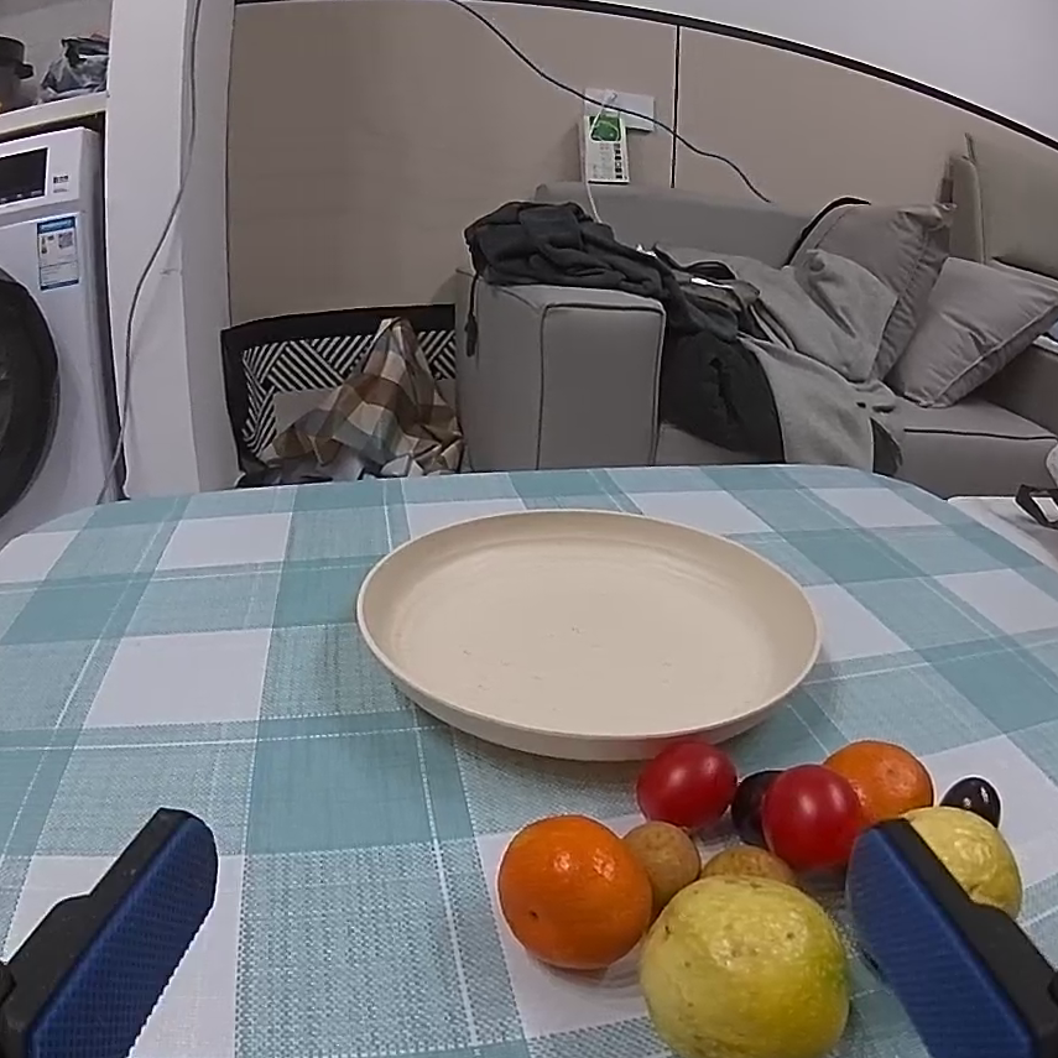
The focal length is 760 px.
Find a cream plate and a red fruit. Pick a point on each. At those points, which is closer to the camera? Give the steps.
Cream plate: pixel (576, 634), depth ≈ 34.4 cm
Red fruit: pixel (686, 785), depth ≈ 22.6 cm
Compare the depths: 22.6 < 34.4
Closer to the camera: red fruit
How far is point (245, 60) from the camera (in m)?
1.26
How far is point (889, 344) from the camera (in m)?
1.35
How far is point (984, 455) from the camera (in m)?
1.25
